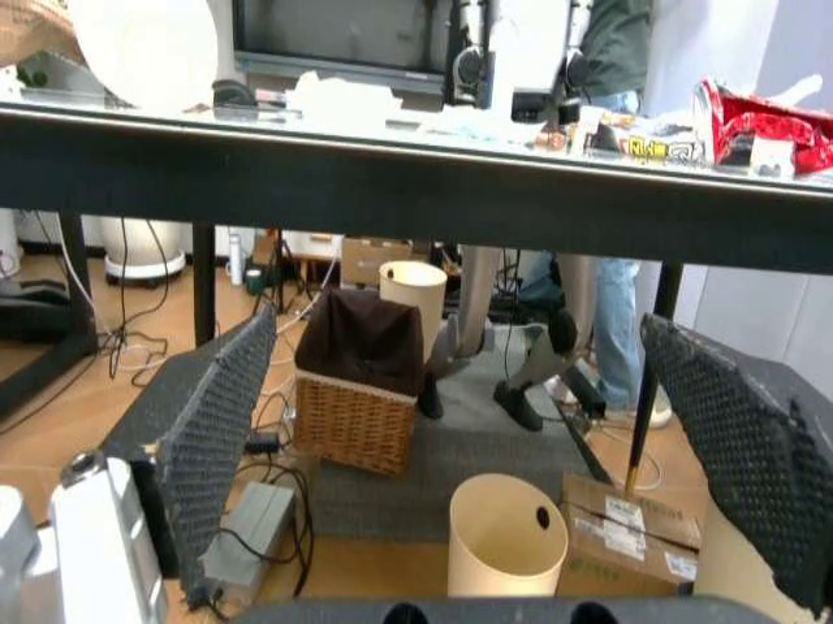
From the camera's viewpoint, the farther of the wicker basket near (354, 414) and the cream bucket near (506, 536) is the wicker basket.
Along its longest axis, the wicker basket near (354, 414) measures 295 millimeters.
